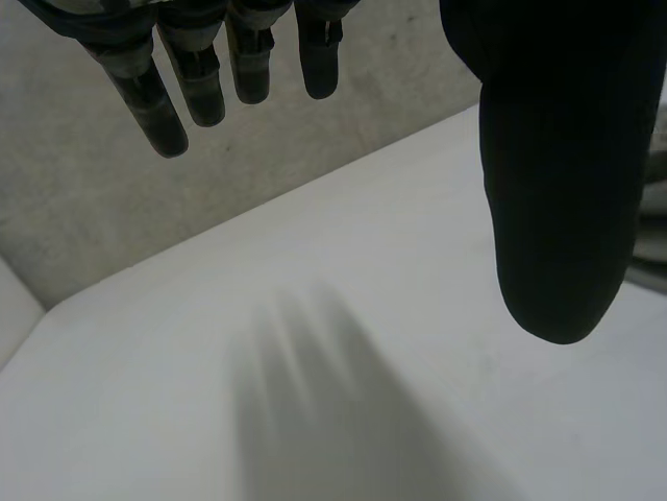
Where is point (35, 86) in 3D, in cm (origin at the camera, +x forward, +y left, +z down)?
(53.1, 39.1, -22.0)

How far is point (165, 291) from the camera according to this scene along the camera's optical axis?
49.6cm

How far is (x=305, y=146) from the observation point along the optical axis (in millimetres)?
656

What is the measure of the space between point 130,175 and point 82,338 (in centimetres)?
24.9

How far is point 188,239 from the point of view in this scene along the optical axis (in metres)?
0.648

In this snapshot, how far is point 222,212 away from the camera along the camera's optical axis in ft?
2.138

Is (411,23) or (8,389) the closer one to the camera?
(8,389)

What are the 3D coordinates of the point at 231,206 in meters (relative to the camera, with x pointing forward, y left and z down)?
(0.653, 0.164, -0.076)

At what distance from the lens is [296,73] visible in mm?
615

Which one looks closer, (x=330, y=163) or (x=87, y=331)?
(x=87, y=331)

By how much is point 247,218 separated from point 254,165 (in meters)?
0.087

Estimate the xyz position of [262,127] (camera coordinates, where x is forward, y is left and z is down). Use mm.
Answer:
(628, 111, -194)

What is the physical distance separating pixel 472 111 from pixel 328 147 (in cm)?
25.5

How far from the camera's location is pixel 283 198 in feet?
2.112

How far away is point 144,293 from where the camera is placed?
514mm

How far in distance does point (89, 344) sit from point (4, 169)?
29.9 centimetres

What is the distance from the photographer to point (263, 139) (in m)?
0.634

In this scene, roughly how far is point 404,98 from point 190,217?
0.399 metres

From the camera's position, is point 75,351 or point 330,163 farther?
point 330,163

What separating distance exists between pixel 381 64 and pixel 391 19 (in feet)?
0.215

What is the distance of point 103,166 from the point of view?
583 millimetres
